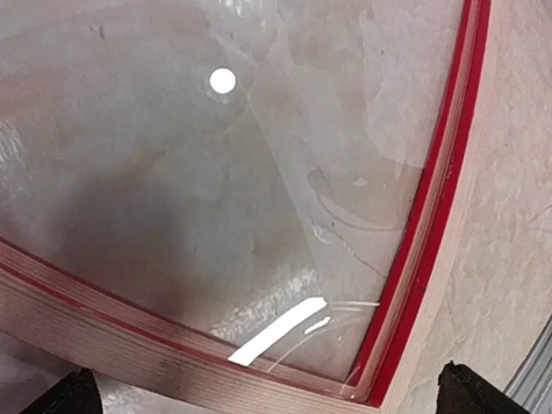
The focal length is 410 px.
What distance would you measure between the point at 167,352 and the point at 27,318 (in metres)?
0.045

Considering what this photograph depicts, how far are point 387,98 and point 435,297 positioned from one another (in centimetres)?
10.6

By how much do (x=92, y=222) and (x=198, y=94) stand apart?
5.7 cm

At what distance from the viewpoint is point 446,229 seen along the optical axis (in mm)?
210

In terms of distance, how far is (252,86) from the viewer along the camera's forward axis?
0.490 feet

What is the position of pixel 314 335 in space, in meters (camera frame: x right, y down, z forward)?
(0.016, 0.053, 0.164)

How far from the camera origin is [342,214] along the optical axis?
172 millimetres

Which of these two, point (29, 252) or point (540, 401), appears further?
point (540, 401)

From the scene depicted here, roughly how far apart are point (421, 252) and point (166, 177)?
13.2cm

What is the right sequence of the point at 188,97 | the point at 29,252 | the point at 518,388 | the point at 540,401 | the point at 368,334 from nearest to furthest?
the point at 29,252
the point at 188,97
the point at 368,334
the point at 518,388
the point at 540,401

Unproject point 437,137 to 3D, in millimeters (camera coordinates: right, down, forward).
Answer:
(87, -37, 208)

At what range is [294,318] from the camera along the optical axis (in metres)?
0.159

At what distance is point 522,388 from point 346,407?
226 mm

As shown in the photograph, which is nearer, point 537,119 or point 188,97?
point 188,97

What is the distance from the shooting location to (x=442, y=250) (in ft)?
0.680

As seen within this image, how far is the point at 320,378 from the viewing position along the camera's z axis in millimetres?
167

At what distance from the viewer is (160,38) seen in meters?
0.130

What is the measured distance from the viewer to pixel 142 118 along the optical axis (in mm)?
128

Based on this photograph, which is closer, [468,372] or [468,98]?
[468,372]

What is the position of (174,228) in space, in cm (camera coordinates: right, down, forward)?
(-3.4, 0.7, 13.4)

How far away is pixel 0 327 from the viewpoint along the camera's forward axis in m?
0.093

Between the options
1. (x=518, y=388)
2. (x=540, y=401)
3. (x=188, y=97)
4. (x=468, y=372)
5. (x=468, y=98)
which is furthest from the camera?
(x=540, y=401)

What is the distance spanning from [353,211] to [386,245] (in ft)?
0.088
